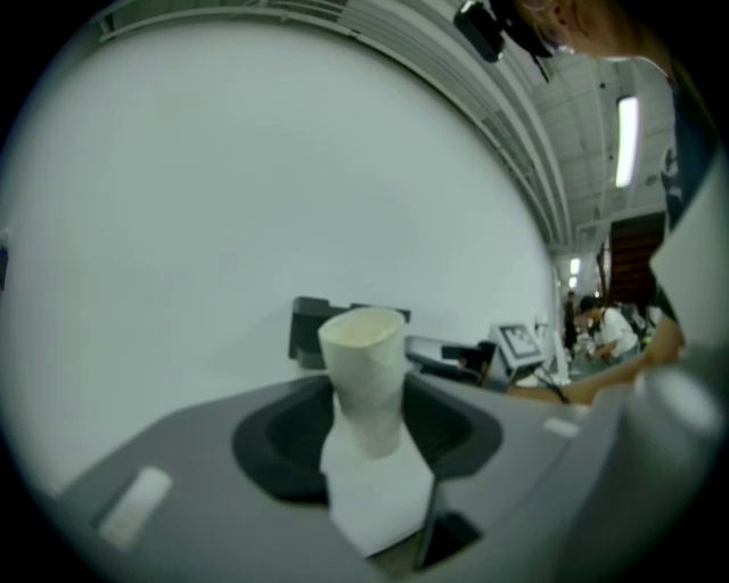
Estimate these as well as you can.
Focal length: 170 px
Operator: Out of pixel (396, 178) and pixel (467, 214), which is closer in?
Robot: pixel (396, 178)
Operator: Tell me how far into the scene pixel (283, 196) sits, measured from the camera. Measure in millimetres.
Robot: 266mm
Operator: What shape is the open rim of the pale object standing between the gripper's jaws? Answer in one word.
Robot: Oval
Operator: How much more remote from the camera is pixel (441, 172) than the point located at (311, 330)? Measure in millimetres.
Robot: 249mm
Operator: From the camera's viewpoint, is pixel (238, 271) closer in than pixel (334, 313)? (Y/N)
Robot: N
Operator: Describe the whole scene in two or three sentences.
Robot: A pale, cup-like object stands upright between the dark jaws of a gripper, with a plain whitish wall or panel behind it. On the right, a person leans in close to the camera, and a small device with a black-and-white pattern sits nearby. Farther back, other people can be seen in a large indoor space with bright ceiling lights.
